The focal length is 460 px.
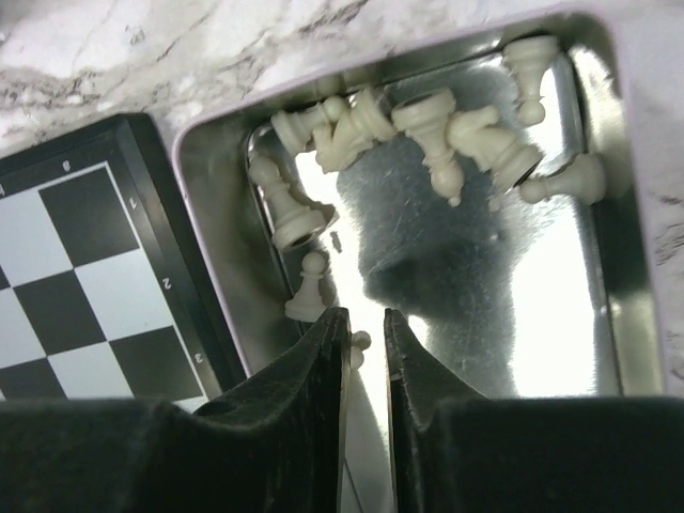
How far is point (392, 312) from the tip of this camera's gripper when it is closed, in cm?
1.3

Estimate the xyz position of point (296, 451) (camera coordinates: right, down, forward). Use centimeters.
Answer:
(-0.7, 2.9, 6.9)

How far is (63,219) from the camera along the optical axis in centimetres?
18.3

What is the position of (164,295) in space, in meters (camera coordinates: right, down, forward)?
(-0.067, 0.015, 0.182)

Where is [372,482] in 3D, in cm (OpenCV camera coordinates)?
(1.4, 9.9, 20.1)

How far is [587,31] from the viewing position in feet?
0.354

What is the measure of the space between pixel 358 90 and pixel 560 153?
0.070m

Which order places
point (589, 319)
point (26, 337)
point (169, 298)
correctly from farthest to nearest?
point (26, 337)
point (169, 298)
point (589, 319)

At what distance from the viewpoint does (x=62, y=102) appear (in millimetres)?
189

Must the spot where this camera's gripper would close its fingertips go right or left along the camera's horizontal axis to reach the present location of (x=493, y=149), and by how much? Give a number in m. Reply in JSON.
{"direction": "right", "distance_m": 0.040}

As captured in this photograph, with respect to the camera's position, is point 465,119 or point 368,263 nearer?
point 465,119

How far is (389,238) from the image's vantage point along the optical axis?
0.555 feet

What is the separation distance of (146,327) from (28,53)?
114 mm

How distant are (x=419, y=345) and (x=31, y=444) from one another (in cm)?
8.4

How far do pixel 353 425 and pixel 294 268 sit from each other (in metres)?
0.072

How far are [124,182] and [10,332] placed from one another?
0.294 feet

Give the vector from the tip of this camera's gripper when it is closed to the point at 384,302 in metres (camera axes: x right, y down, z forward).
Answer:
(0.009, -0.002, 0.027)

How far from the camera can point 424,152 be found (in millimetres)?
158

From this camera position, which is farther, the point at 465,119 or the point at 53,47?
the point at 53,47

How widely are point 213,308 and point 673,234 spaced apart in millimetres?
169

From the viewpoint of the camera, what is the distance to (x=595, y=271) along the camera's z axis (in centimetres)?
15.4

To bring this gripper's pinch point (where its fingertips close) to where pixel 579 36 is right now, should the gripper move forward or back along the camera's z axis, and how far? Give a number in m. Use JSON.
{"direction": "back", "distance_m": 0.034}

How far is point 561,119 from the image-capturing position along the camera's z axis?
143 mm

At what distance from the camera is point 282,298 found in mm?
179

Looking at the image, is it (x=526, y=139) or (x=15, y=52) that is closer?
(x=526, y=139)

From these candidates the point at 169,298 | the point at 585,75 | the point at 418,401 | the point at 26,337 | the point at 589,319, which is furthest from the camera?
the point at 26,337

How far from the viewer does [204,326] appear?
0.183 metres
